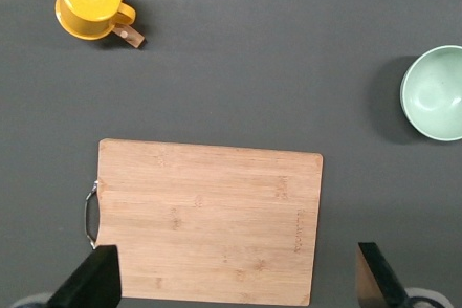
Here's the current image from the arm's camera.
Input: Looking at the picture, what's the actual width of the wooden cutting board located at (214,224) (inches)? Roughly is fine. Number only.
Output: 13
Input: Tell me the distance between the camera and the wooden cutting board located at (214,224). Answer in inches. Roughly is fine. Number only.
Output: 24
